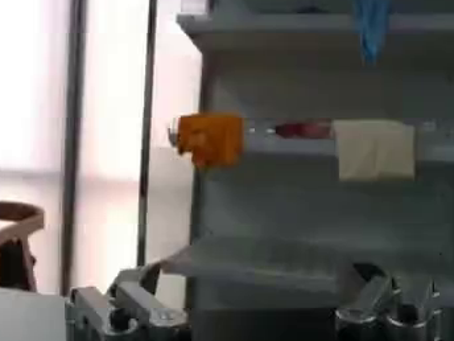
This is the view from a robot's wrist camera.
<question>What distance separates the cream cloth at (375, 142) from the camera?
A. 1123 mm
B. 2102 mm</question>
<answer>A</answer>
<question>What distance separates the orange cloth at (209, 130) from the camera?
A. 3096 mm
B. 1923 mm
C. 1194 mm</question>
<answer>C</answer>
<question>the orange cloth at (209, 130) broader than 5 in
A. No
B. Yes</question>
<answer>B</answer>
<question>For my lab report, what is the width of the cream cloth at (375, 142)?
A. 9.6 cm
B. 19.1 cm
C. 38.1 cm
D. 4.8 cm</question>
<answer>B</answer>
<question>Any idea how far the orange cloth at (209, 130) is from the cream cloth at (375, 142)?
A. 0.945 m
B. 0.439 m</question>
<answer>B</answer>
